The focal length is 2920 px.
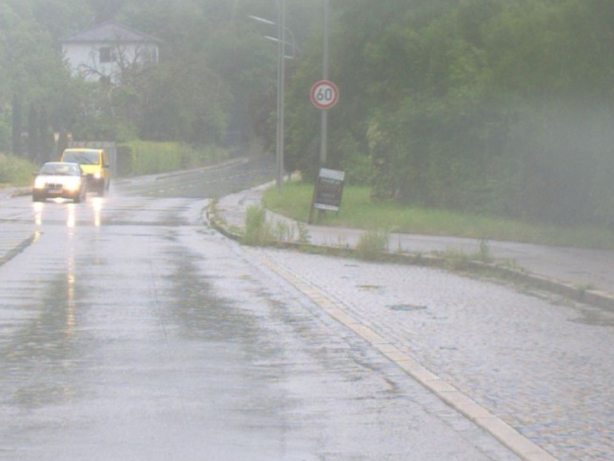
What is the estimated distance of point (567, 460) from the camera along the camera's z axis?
597 inches

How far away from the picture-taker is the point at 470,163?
67603 millimetres

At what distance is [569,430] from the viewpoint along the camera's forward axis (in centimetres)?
1712

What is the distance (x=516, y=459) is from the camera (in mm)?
15217

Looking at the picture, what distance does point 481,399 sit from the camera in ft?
61.5

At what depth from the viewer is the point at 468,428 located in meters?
16.9

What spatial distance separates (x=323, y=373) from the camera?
62.9m
